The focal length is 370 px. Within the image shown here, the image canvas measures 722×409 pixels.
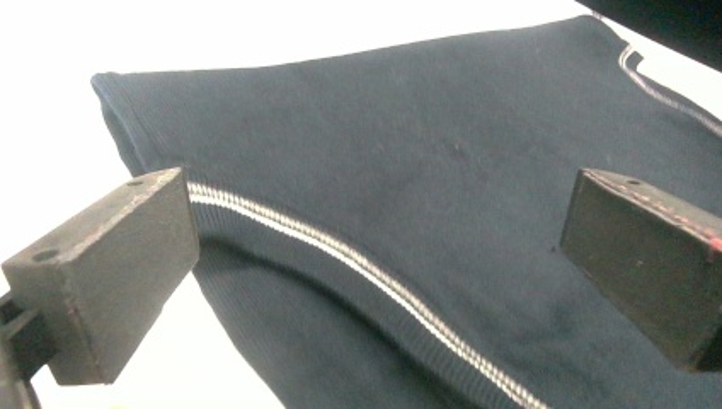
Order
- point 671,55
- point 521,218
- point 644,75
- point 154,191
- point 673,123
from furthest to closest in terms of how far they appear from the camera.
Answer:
1. point 671,55
2. point 644,75
3. point 673,123
4. point 521,218
5. point 154,191

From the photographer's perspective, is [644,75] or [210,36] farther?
[644,75]

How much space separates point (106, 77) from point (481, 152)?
219 mm

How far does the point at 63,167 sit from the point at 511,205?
234 millimetres

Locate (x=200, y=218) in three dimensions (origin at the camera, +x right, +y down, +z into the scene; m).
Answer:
(-0.066, 0.006, 0.152)

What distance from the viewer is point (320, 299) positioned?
5.99 inches

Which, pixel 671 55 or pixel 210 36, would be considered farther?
pixel 671 55

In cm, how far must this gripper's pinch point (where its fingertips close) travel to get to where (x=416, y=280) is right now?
7.3

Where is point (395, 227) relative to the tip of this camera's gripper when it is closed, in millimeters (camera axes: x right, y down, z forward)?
(13, 16, 78)

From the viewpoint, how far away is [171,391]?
0.414ft

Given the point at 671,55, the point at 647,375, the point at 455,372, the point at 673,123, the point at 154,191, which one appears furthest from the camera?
the point at 671,55

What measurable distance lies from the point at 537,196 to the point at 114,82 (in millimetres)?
240

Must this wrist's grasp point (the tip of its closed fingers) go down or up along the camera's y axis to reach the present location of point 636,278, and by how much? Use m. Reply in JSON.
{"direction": "down", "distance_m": 0.019}

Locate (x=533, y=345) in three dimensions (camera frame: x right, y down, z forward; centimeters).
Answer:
(7.4, 6.0, 15.8)

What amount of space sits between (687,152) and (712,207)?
0.065 meters

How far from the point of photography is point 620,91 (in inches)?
13.96

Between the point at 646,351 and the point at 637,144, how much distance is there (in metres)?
0.196

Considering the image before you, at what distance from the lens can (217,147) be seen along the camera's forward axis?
0.184 metres

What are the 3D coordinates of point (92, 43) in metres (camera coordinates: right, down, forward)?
(-0.178, -0.107, 0.243)

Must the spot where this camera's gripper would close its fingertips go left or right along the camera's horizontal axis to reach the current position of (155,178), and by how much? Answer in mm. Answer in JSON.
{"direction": "left", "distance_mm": 49}

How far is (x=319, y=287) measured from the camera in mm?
154

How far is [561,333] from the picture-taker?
0.543ft

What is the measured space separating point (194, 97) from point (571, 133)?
0.878ft

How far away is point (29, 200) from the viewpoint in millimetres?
159

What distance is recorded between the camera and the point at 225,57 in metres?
0.265

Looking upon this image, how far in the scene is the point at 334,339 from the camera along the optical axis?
142mm

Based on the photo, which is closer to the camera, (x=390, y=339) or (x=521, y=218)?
(x=390, y=339)
